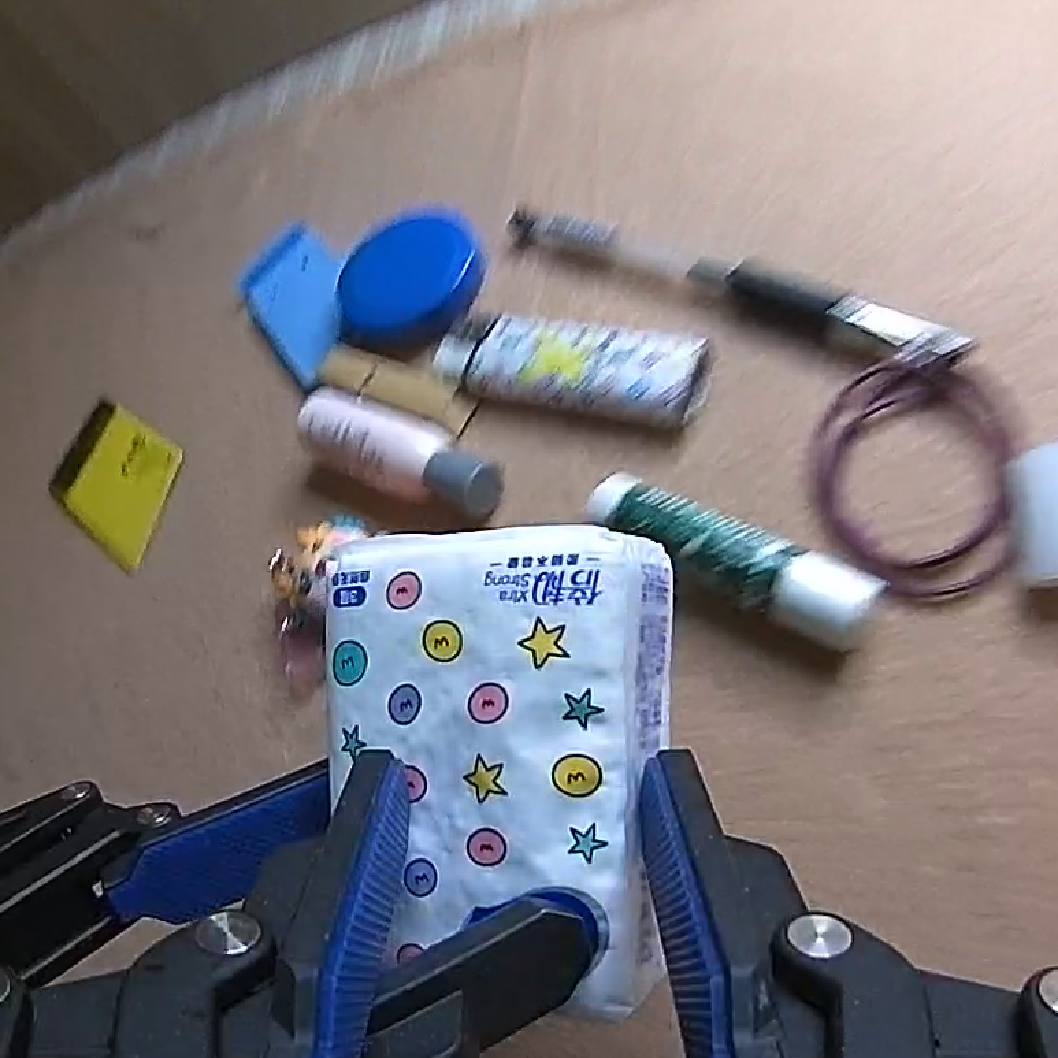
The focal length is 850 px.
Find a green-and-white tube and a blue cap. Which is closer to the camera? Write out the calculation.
Green-and-white tube: pixel (808, 591), depth ≈ 17.0 cm
Blue cap: pixel (414, 277), depth ≈ 26.0 cm
Depths: 17.0 < 26.0
Answer: green-and-white tube
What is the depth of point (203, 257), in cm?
35.5
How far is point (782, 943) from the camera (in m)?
0.075
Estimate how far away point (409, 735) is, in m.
0.124
